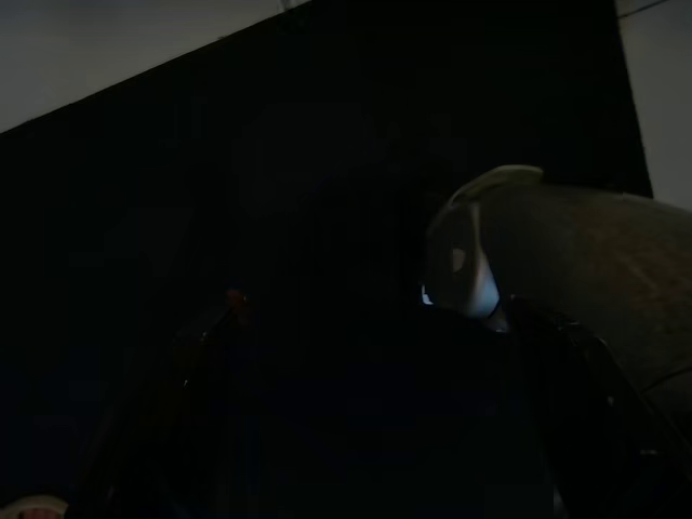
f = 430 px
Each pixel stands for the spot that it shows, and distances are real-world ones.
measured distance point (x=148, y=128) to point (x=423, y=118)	353 mm
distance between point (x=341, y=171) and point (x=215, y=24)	240 mm
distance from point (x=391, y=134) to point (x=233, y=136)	204 mm
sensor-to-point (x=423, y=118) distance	549 mm
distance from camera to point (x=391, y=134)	552 mm
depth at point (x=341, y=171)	559 mm
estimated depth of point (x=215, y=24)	535 mm
